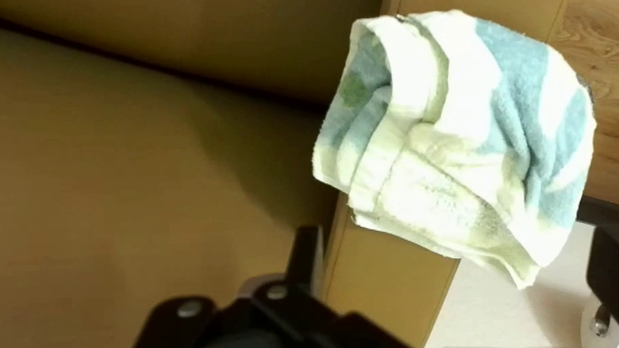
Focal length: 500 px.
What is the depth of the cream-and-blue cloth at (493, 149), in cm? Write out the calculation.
Actual size ≈ 16.4 cm
Endpoints: (338, 89), (583, 184)
Size in pixels = sqrt((583 - 338)^2 + (184 - 89)^2) = 263 px
Depth = focal length * actual size / size in pixels = 500 * 16.4 / 263 = 31.2 cm
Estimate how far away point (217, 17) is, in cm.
54.4
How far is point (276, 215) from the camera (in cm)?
45.7
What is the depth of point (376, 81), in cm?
30.0
